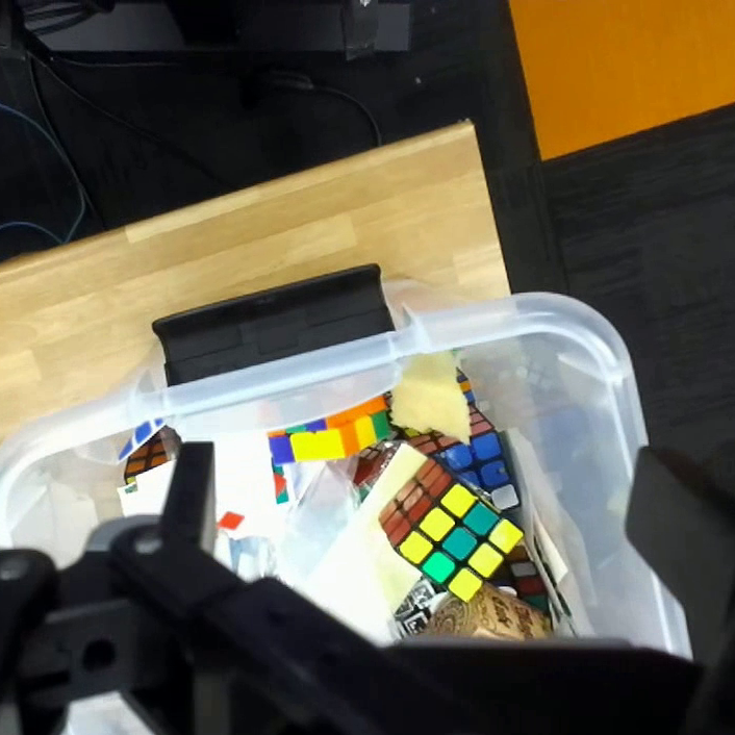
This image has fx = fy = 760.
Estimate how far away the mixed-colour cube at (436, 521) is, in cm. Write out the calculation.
Real size ~ 7.5 cm
Edge pixels: (398, 490), (495, 570)
Size in pixels = sqrt((495 - 398)**2 + (570 - 490)**2) = 126 px
Distance = focal length * real size / size in pixels = 760 * 7.5 / 126 = 45.2 cm
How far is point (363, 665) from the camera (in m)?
0.083
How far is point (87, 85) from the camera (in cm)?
126.3
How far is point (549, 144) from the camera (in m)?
1.262
